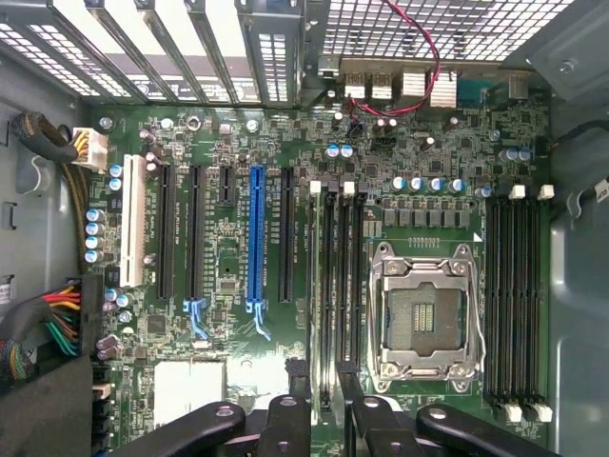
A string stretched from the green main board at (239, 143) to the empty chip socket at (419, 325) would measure 0.176 metres.
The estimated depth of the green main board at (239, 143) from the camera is 0.259 metres.
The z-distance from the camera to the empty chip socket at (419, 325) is 0.257 metres.
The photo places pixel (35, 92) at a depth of 0.210 metres.
